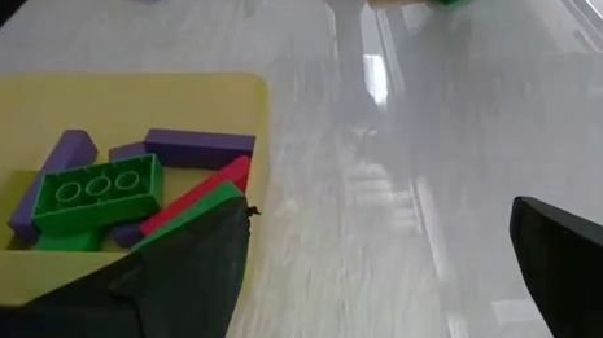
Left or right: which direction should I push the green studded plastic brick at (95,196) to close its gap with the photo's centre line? Right
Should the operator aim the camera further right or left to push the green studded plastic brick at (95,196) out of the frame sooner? Right
